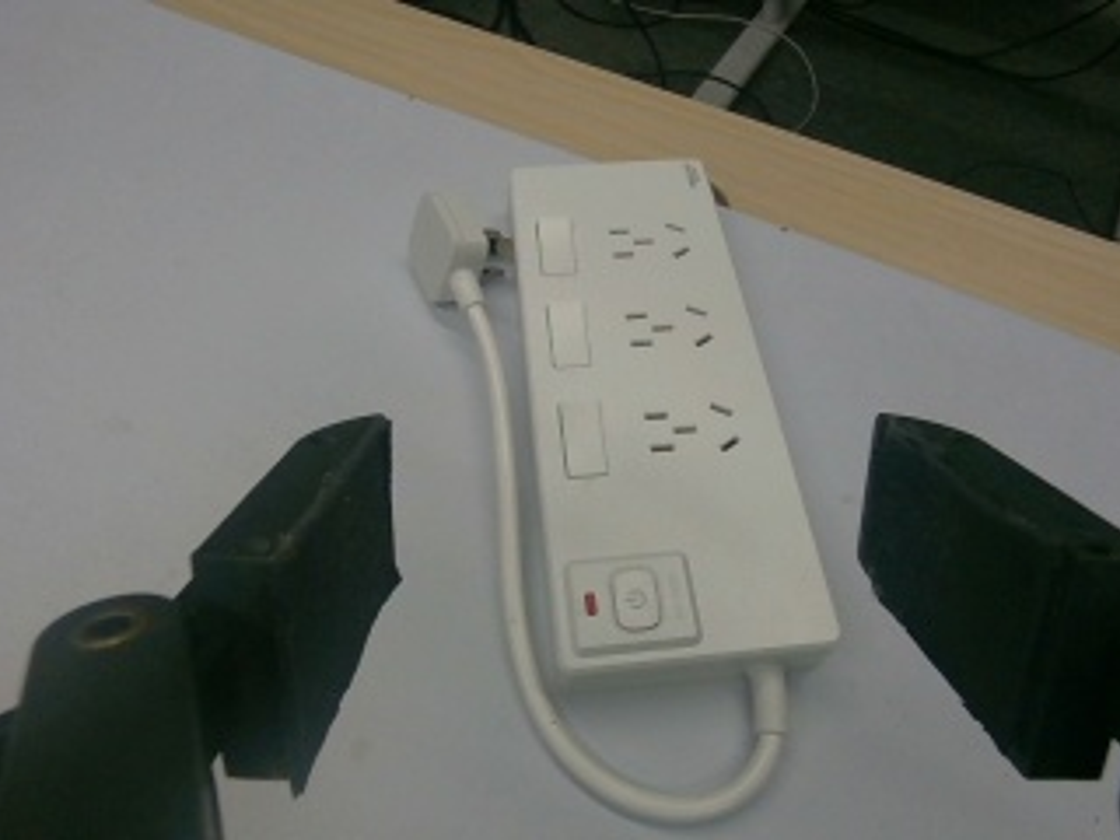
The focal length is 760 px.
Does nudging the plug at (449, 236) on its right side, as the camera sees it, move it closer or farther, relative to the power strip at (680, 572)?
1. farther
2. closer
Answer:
1
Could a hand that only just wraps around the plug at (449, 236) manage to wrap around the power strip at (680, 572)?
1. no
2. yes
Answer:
1
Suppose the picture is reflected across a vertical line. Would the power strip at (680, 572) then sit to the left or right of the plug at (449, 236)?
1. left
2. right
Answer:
1
